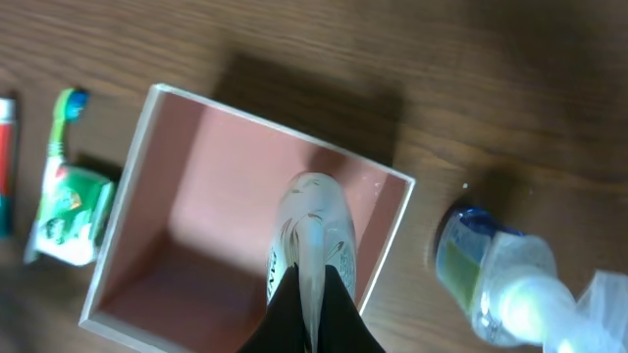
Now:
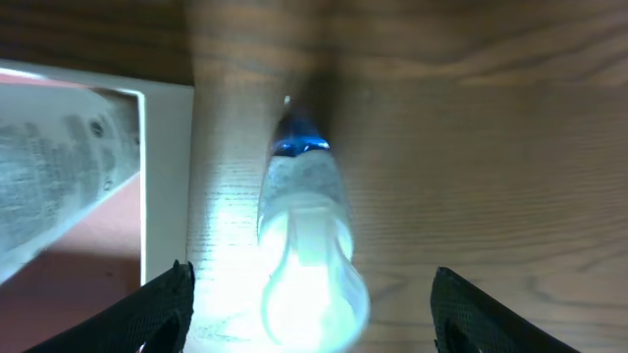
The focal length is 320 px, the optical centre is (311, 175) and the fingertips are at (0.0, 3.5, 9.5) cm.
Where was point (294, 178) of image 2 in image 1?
[520, 253]
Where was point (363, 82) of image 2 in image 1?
[529, 184]
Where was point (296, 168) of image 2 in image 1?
[522, 246]
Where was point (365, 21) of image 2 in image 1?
[544, 139]
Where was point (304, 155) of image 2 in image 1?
[527, 237]
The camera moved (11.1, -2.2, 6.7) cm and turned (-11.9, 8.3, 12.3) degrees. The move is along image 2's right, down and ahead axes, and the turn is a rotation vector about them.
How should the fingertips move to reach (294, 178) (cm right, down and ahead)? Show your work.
Same point in image 1: (520, 253)
Lens distortion: small
Corrected for the turn = (520, 253) rotated by (11.9, -8.3, -12.3) degrees = (461, 145)
Parallax in x = 461 - 294 = 167 px
Pixels from centre = 461 - 311 = 150 px
Depth = (focal length × move right - pixels from centre × move ahead) / parallax = (320 × 11.1 - 150 × 6.7) / 167 = (3552 - 1005) / 167 = 2547 / 167 = 15.3 cm
Right of the camera = (x - centre x) × depth / focal length = (294 - 311) × 15.3 / 320 = -0.8 cm
Down from the camera = (y - centre y) × depth / focal length = (178 - 175) × 15.3 / 320 = 0.1 cm
From the fingertips = (right, down, depth) - fingertips = (-0.8, 0.1, 15.3) - (0.0, 3.5, 9.5) = (-0.8, -3.4, 5.8) cm
Between the fingers? no
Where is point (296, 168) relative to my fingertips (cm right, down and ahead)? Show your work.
Same point in image 1: (522, 246)
Lens distortion: small
Corrected for the turn = (522, 246) rotated by (11.9, -8.3, -12.3) degrees = (462, 138)
Parallax in x = 462 - 296 = 166 px
Pixels from centre = 462 - 311 = 151 px
Depth = (focal length × move right - pixels from centre × move ahead) / parallax = (320 × 11.1 - 151 × 6.7) / 166 = (3552 - 1011.7) / 166 = 2540.3 / 166 = 15.3 cm
Right of the camera = (x - centre x) × depth / focal length = (296 - 311) × 15.3 / 320 = -0.7 cm
Down from the camera = (y - centre y) × depth / focal length = (168 - 175) × 15.3 / 320 = -0.3 cm
From the fingertips = (right, down, depth) - fingertips = (-0.7, -0.3, 15.3) - (0.0, 3.5, 9.5) = (-0.7, -3.8, 5.8) cm
Between the fingers? no
